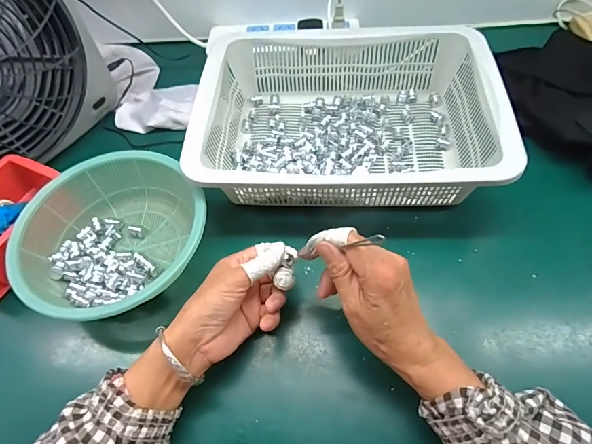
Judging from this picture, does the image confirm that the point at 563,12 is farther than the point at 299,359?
Yes

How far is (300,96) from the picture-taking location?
531mm

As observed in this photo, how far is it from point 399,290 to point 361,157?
0.228 m

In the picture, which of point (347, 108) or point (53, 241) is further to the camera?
point (347, 108)

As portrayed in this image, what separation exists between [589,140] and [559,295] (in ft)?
0.601

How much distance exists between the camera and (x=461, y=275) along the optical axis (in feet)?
1.272

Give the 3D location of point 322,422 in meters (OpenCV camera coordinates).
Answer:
(0.022, 0.170, 0.319)

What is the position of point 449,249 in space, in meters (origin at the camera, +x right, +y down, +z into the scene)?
(0.164, 0.029, 0.403)

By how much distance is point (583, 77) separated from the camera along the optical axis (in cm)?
47.1

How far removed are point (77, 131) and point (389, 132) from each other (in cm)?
42.8

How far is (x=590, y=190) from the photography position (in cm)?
43.4

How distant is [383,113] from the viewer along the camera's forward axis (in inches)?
19.87

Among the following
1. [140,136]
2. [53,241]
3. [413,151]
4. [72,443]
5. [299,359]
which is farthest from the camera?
[140,136]

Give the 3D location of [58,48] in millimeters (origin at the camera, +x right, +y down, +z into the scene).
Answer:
(-285, -208, 451)

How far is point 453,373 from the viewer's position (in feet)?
0.900

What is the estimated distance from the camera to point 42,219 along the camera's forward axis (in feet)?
1.319

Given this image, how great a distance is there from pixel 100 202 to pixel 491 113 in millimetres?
446

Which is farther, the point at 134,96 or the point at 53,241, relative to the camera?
the point at 134,96

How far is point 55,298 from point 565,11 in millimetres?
778

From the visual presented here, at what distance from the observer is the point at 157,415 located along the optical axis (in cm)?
29.1

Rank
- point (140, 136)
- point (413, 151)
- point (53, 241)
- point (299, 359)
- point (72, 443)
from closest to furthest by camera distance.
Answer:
point (72, 443), point (299, 359), point (53, 241), point (413, 151), point (140, 136)

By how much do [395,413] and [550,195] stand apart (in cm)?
30.4

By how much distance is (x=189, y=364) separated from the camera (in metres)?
0.303
